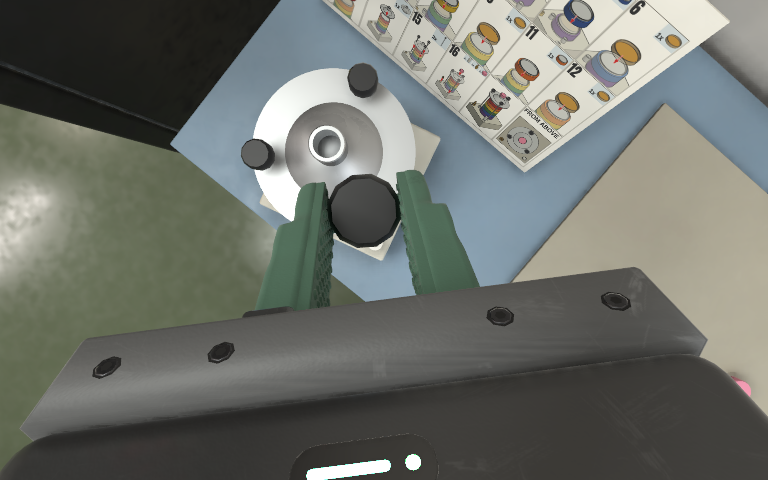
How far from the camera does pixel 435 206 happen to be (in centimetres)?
13.0

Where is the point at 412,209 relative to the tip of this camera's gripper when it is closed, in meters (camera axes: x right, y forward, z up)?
(0.017, -0.031, -0.007)

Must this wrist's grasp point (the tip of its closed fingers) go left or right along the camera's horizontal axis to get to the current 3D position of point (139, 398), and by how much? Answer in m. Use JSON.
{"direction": "left", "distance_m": 0.032}

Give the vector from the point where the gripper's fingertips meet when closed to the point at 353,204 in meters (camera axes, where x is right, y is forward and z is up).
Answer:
(-0.003, -0.017, -0.004)

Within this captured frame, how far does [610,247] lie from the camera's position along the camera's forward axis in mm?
649

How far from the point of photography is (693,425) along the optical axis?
5.2cm

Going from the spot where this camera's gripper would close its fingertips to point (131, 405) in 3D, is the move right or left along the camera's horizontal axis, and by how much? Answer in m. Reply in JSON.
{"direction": "left", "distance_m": 0.033}

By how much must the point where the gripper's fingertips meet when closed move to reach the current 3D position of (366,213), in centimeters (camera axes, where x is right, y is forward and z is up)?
(0.2, -1.7, -0.7)

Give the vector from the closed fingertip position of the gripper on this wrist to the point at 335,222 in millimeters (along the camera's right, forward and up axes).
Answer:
(-10, -17, -11)

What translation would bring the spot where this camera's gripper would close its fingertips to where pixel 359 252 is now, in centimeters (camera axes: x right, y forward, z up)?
(-3.2, 49.1, -3.7)

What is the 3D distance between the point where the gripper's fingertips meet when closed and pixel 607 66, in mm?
437

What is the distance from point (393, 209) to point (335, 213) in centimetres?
2.1

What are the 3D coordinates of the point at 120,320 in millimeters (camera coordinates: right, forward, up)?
(-942, 1430, -288)

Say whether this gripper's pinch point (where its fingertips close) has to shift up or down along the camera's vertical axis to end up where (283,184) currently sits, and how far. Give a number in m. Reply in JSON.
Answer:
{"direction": "up", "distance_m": 0.038}

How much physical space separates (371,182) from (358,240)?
22 millimetres

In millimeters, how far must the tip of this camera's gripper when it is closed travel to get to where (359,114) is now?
247

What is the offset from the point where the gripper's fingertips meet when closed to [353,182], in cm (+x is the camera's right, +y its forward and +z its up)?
(-0.3, -1.8, 0.4)

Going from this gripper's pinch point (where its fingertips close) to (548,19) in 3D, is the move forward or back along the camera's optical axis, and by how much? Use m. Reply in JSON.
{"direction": "forward", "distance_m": 0.295}

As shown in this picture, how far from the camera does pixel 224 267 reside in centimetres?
141.8

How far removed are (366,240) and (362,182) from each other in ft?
0.069
